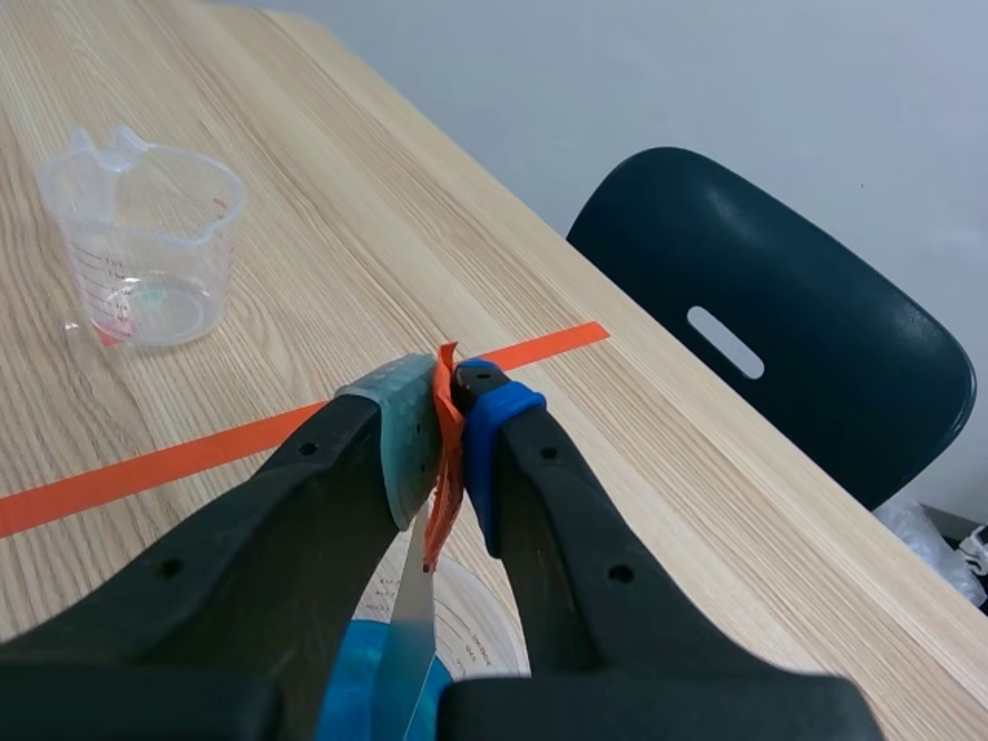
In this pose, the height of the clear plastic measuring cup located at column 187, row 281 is 8.6 cm.
